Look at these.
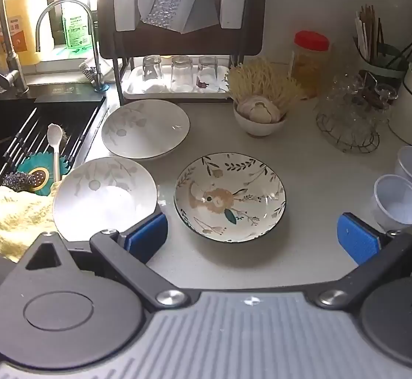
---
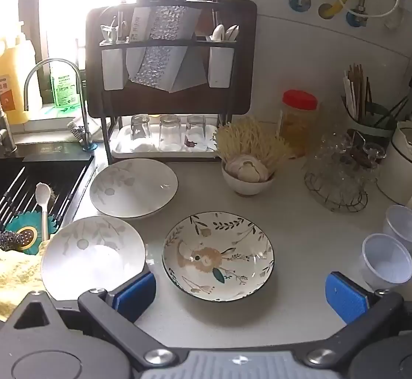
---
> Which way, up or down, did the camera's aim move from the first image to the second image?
up
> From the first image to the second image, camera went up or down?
up
